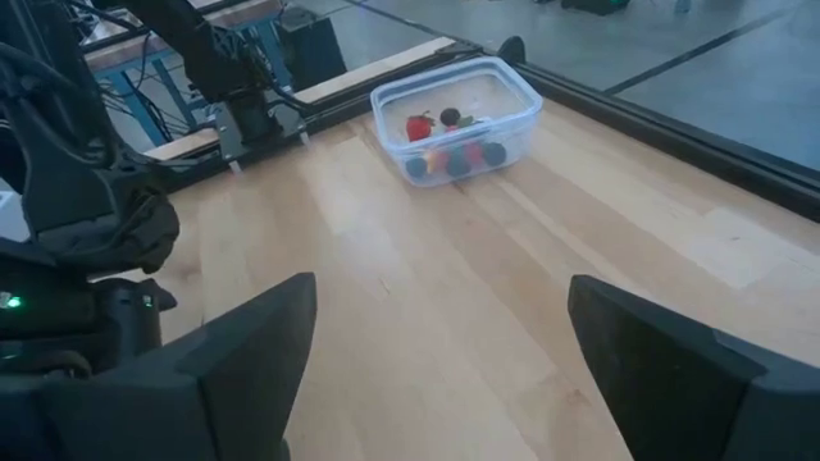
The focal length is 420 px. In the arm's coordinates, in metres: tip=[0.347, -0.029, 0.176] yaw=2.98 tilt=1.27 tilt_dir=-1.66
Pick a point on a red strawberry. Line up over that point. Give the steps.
Red strawberry: at (419, 123)
Going straight down, the gripper lands: below the picture
Offset right in the picture ≈ -0.032 m
Offset up in the picture ≈ 0.416 m
Picture right, in the arm's axes = (cos(yaw), sin(yaw)) = (cos(2.98), sin(2.98)) = (-0.987, 0.161)
Picture up, in the arm's axes = (-sin(yaw), cos(yaw)) = (-0.161, -0.987)
Move = offset right × picture right + offset up × picture up = -0.032 × (-0.987, 0.161) + 0.416 × (-0.161, -0.987) = (-0.035, -0.416) m
Target = tip + move = (0.347, -0.029) + (-0.035, -0.416) = (0.312, -0.445) m
Distance to move = √((-0.035)² + (-0.416)²) = 0.417 m
Lined up already (within 0.02 m)? 0.417 ≥ 0.02, so no
